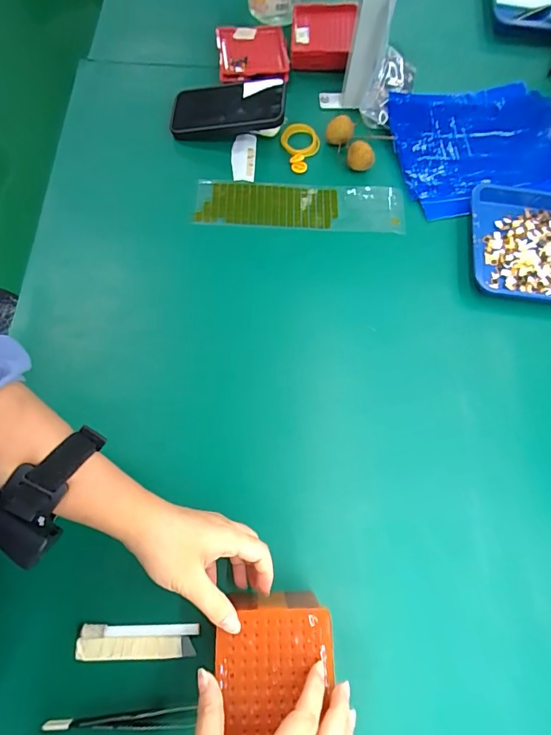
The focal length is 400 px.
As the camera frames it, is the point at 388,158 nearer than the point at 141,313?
No

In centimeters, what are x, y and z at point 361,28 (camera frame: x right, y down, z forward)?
(10.7, -42.0, 49.8)

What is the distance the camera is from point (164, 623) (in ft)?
1.185

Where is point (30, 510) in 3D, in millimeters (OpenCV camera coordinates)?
(-172, 100, 282)

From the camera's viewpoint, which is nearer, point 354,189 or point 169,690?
point 169,690

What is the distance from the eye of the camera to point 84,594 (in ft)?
1.192

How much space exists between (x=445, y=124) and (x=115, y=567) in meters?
0.688

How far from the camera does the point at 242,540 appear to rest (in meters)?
0.326

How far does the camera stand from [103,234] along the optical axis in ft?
1.818

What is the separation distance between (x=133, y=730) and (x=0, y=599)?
0.159 m

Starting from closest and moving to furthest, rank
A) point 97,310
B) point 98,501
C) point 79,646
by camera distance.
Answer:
point 98,501 → point 79,646 → point 97,310

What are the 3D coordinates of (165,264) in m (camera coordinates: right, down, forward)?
(-0.147, -0.137, 0.534)

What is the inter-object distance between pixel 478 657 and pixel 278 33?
875 millimetres

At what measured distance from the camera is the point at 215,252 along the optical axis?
1.727ft

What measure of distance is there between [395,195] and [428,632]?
52.7 centimetres

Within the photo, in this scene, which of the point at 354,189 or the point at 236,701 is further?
the point at 354,189

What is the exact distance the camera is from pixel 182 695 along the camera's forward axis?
1.131 feet

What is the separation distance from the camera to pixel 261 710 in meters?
0.292

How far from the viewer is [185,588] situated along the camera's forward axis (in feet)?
0.962

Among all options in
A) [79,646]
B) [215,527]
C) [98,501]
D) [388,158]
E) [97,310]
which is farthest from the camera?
[388,158]

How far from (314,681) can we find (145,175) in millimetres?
611

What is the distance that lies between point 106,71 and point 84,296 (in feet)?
1.256

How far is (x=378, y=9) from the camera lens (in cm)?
47.1
